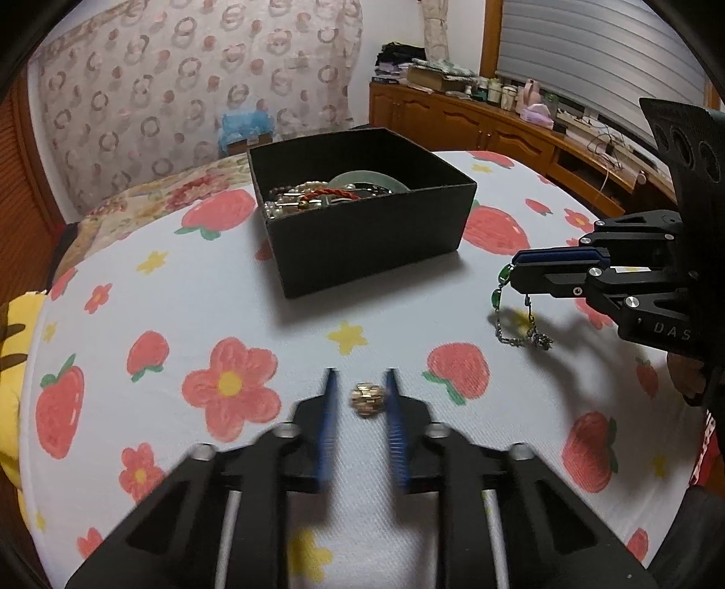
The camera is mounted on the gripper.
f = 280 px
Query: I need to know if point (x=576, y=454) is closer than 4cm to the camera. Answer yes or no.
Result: no
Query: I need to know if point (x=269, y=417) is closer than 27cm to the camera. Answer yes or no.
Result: yes
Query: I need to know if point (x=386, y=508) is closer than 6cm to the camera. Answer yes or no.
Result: no
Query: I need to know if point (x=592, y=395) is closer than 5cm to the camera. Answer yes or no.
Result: no
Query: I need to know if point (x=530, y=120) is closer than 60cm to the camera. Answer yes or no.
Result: no
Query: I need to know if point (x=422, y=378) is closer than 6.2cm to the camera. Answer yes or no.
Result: no
